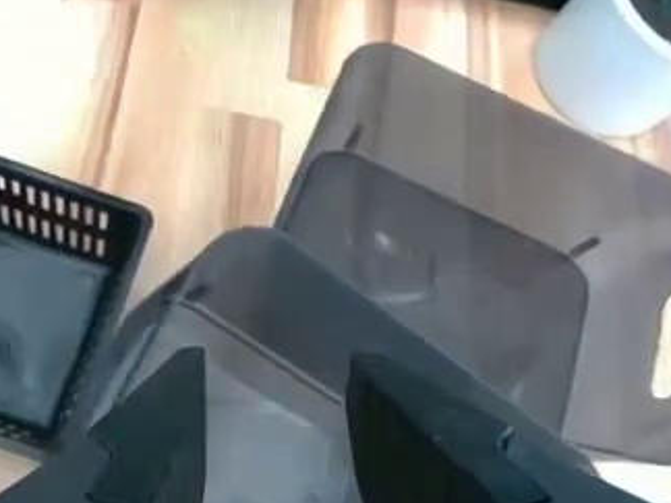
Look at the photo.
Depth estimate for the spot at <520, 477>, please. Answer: 7 centimetres
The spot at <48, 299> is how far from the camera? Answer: 32 centimetres
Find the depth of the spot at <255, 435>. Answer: 33 centimetres
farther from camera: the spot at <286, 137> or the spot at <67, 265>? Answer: the spot at <286, 137>
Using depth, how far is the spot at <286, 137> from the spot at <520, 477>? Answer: 35 centimetres
